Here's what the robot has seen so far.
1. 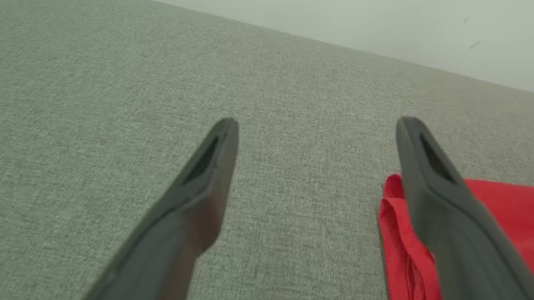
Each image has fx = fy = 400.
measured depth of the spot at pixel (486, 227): 69 mm
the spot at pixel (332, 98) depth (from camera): 312 mm
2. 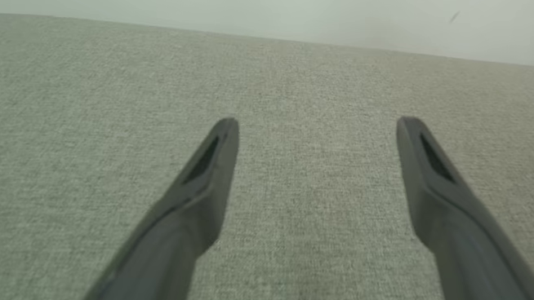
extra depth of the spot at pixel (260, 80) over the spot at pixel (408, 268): 111 mm
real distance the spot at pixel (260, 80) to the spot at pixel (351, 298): 164 mm
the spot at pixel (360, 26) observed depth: 509 mm
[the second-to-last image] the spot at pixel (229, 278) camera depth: 192 mm
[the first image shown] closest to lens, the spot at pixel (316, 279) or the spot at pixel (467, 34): The spot at pixel (316, 279)
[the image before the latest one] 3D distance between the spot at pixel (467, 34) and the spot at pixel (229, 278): 550 mm
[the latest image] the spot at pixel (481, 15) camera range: 500 mm
